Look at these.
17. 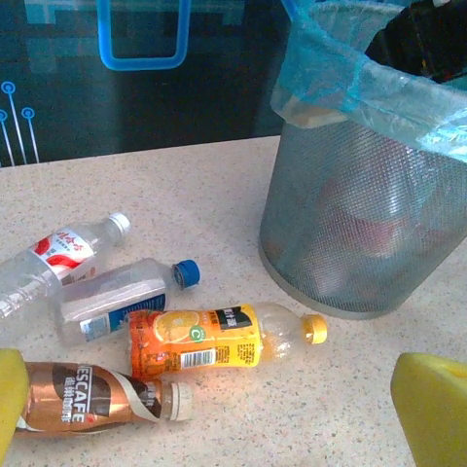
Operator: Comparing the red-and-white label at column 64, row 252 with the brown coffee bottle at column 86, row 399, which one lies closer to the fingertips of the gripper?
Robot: The brown coffee bottle.
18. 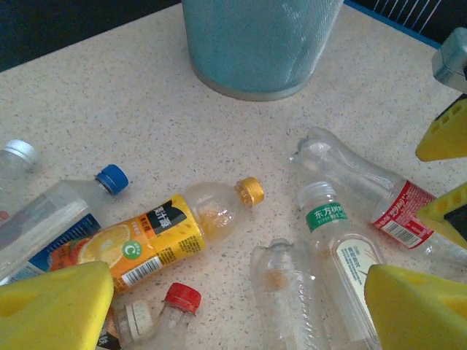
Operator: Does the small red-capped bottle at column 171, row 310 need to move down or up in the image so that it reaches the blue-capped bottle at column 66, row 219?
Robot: Up.
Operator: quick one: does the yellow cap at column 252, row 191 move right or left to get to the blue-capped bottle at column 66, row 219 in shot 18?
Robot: Left.
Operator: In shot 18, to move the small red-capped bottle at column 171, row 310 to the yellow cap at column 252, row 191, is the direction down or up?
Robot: Up.
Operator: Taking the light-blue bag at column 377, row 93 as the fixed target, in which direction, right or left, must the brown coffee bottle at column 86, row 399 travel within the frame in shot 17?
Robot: Right.
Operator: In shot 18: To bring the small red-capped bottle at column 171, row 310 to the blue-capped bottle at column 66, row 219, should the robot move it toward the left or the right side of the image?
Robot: Left.
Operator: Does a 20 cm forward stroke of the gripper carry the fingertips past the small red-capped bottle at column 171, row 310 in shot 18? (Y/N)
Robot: Y.
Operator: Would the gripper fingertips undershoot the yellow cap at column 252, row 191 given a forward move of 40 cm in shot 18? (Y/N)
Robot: N.
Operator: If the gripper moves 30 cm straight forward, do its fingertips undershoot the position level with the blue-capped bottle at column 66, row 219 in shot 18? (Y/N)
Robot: N.
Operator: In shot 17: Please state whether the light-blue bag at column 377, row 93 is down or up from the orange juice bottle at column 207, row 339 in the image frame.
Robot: Up.
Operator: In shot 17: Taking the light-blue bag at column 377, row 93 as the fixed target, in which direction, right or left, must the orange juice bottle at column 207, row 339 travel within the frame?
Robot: Right.
